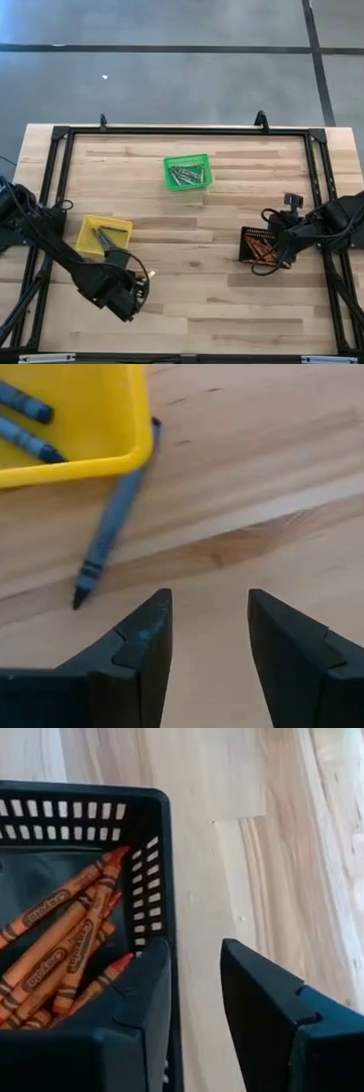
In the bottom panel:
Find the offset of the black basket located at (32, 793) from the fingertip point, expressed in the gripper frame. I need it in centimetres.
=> Left by 7.0 cm, up by 4.1 cm, forward by 6.8 cm.
